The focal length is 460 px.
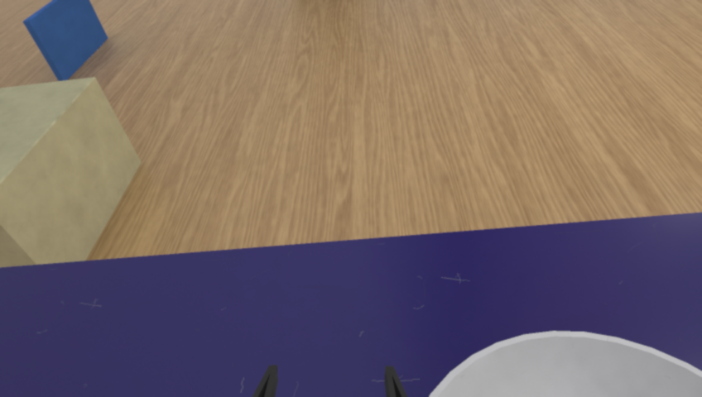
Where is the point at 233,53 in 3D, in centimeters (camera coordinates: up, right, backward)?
(80.1, -65.0, -251.9)

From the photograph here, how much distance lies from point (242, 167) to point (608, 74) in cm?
152.5

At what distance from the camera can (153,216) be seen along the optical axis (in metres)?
1.569

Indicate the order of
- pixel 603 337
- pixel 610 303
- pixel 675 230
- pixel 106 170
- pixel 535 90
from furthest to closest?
pixel 535 90
pixel 106 170
pixel 675 230
pixel 610 303
pixel 603 337

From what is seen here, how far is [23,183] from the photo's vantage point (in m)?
1.225

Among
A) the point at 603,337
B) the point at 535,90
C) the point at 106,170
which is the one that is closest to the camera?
the point at 603,337

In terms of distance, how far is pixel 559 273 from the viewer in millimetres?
315

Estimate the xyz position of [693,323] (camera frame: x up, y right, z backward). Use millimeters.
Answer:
(-76, 207, -277)

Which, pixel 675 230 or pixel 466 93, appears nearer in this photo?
pixel 675 230

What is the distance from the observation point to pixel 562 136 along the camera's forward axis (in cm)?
161.7

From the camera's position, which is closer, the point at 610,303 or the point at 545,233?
the point at 610,303

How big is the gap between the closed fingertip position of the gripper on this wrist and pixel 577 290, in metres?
0.221

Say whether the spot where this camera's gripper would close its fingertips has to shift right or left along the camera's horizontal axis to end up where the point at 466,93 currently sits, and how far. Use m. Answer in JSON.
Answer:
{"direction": "right", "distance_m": 0.489}

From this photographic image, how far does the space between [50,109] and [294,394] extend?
151.3cm

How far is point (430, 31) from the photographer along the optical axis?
7.893 ft

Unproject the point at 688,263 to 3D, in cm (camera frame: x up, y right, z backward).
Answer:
(-4.4, 22.8, -30.8)

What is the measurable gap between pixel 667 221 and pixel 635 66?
1.913 meters

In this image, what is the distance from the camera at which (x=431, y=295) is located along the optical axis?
1.032 feet

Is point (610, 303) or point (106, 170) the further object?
point (106, 170)

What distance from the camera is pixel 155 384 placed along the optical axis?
29.1 centimetres

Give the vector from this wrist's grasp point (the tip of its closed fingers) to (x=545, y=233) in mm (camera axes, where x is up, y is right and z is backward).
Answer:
(30, 153, -196)

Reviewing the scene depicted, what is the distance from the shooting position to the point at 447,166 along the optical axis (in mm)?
1571

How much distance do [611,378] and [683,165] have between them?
5.005 ft

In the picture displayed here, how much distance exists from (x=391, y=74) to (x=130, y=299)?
6.297 feet

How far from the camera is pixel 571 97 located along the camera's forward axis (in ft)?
5.875

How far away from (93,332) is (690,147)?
5.765ft
